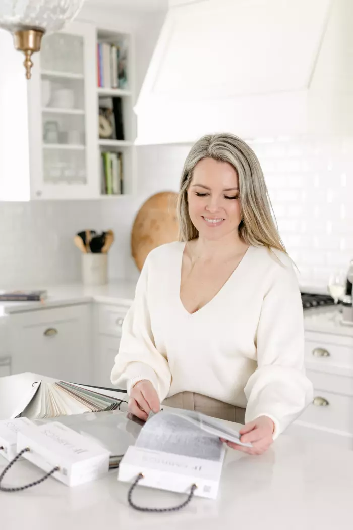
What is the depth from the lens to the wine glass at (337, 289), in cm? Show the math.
Edge pixels: (337, 271), (335, 303)
Actual size across the view ≈ 16.5 cm
Apparent size = √((337 - 335)² + (303 - 271)²) = 32 px
Focal length ≈ 670 px
Distance from the camera = focal length · actual size / apparent size = 670 · 16.5 / 32 = 345.5 cm
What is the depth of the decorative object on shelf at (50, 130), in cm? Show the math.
Edge pixels: (51, 120), (51, 143)
Actual size across the view ≈ 13.5 cm
Apparent size = 143 - 120 = 23 px
Distance from the camera = focal length · actual size / apparent size = 670 · 13.5 / 23 = 393.3 cm
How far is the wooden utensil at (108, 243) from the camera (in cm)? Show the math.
Edge pixels: (110, 230), (106, 253)
Actual size across the view ≈ 15.5 cm
Apparent size = √((110 - 106)² + (253 - 230)²) = 23 px
Distance from the camera = focal length · actual size / apparent size = 670 · 15.5 / 23 = 451.5 cm
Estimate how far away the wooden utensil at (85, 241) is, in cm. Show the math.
Edge pixels: (85, 230), (85, 253)
Actual size across the view ≈ 14.9 cm
Apparent size = 253 - 230 = 23 px
Distance from the camera = focal length · actual size / apparent size = 670 · 14.9 / 23 = 434.0 cm
